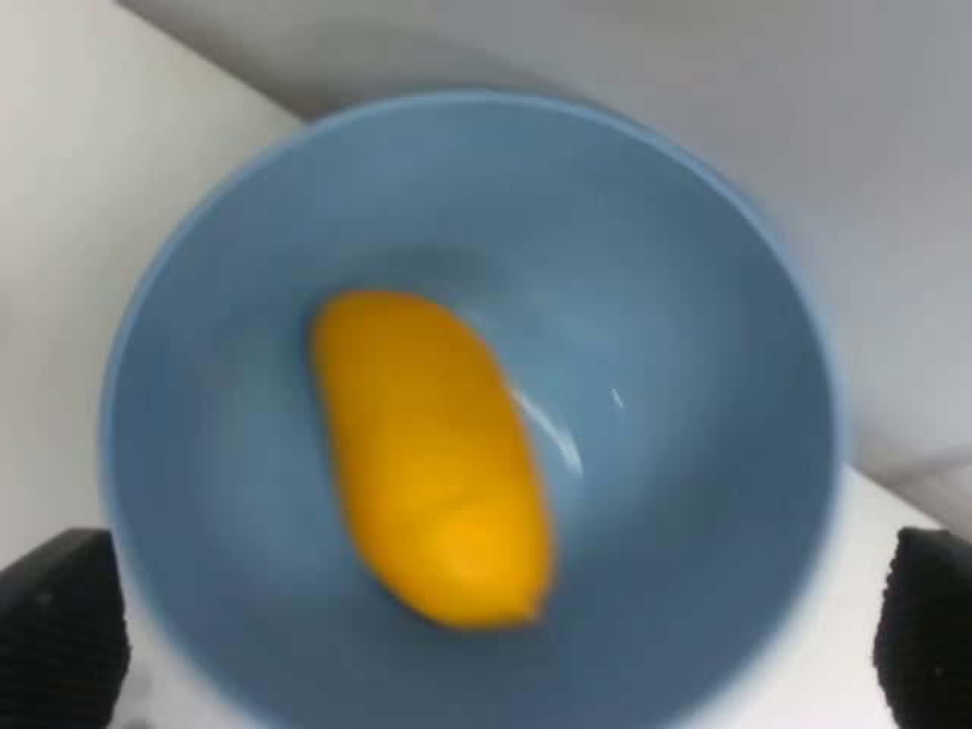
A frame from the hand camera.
Please estimate the fingertips' distance from the bowl at (x=629, y=292). -> 194 millimeters
